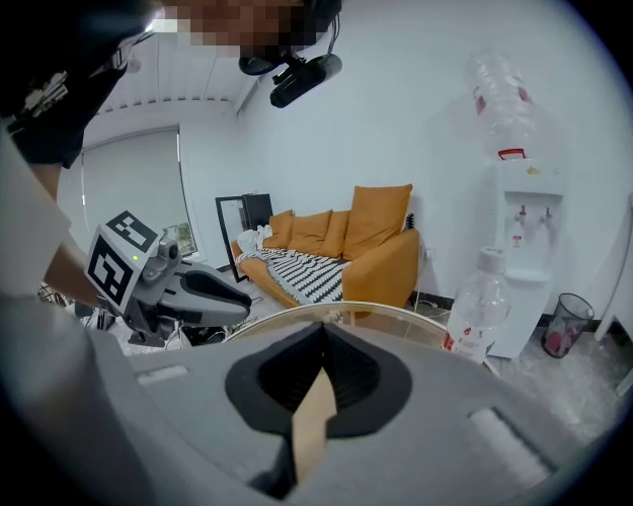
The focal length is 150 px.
1. Distance from camera to pixel 338,157: does it exceed 150 cm? Answer in JSON.
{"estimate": false}
2. Quick one: depth of pixel 249,349 in cm? Answer in JSON.
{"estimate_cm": 7}
3. How far does the camera sit from pixel 243,190 in cm? Answer in JSON.
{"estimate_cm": 255}
4. Can you tell how far pixel 314,123 is from the camera in cm? Answer in JSON.
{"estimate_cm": 117}
